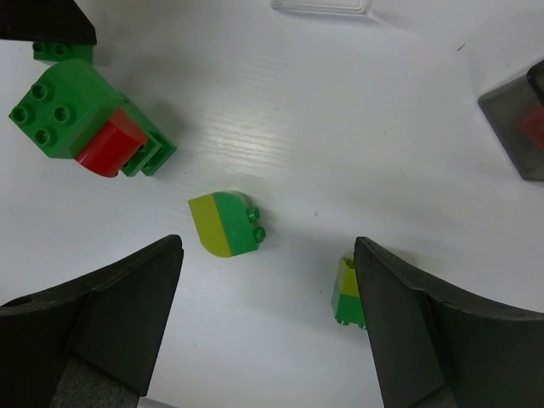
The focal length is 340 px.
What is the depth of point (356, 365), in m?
0.270
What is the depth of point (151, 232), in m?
0.274
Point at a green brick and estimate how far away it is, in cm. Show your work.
Position in the image: (239, 217)
Endpoints: (232, 191), (251, 251)
Apparent span = √((251 - 232)² + (251 - 191)²) = 63 px
Physical span ≈ 4.4 cm
Depth = focal length × physical span / apparent span = 340 × 4.4 / 63 = 23.7 cm
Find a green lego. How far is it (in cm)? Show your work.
Position in the image: (70, 102)
Endpoints: (33, 141), (100, 74)
Apparent span = √((100 - 33)² + (141 - 74)²) = 95 px
Physical span ≈ 5.1 cm
Depth = focal length × physical span / apparent span = 340 × 5.1 / 95 = 18.3 cm
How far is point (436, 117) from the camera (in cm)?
24.7
